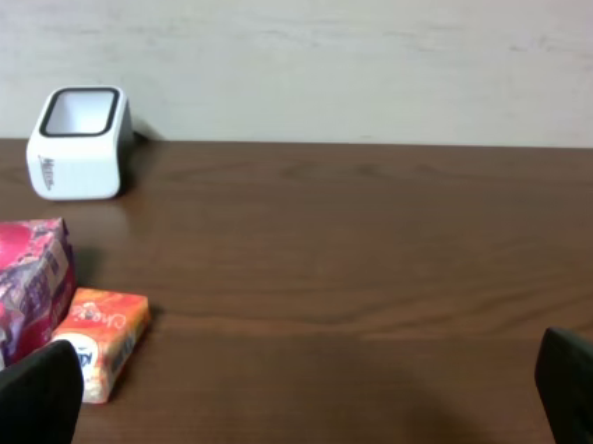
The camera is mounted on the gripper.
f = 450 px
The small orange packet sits 0.22 meters from the gripper's fingertips.
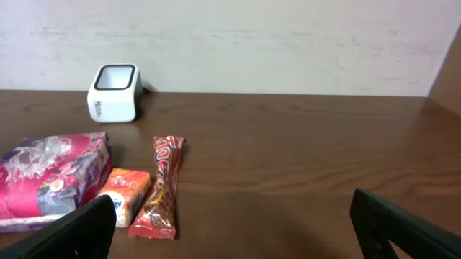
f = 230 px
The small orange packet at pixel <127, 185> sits 0.22 meters from the gripper's fingertips.
